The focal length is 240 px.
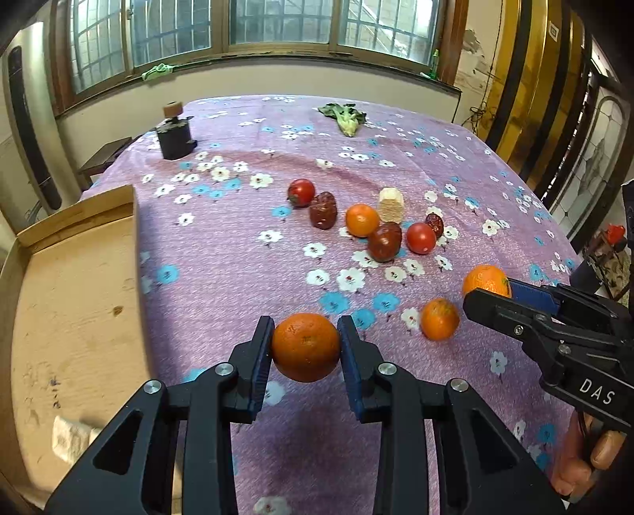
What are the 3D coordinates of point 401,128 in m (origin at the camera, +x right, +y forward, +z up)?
(0.225, 0.477, 0.304)

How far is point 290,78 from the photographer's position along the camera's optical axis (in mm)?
1035

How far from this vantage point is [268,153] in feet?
1.005

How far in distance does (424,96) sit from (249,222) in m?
1.428

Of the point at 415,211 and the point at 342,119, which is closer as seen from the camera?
the point at 415,211

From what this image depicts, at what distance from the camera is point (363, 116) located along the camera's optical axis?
45.8cm

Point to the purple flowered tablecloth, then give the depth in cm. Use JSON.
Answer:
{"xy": [246, 277], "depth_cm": 19.6}

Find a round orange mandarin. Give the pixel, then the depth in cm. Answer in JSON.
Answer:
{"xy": [306, 347], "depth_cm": 9.9}

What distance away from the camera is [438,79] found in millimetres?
954

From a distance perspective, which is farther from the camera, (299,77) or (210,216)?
(299,77)

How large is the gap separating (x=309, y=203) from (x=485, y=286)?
0.188 metres

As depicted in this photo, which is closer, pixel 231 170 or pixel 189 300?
pixel 189 300

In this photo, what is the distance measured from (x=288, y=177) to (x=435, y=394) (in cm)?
27.6

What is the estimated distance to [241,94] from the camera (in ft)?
3.548

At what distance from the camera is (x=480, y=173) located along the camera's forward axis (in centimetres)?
38.3

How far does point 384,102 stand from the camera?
3.664 ft

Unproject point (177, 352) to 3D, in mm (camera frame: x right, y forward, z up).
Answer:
(-92, 150, -67)

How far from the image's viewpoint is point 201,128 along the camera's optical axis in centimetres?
41.5

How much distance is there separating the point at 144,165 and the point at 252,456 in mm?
403
